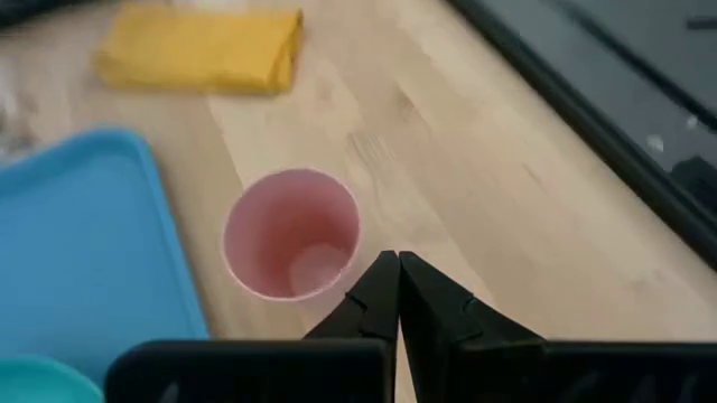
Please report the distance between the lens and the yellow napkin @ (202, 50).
Its depth is about 16.1 in.
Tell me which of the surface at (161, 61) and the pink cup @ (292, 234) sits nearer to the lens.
Should be the pink cup @ (292, 234).
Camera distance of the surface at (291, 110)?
Its depth is about 14.9 in.
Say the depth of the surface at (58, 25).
Somewhere near 18.3 in.
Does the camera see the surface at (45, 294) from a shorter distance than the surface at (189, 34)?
Yes.
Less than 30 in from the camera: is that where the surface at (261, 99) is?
Yes.
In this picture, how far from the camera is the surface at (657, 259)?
I'd estimate 11.2 in.
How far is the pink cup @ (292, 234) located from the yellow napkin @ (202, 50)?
Straight line: 10.9 in.
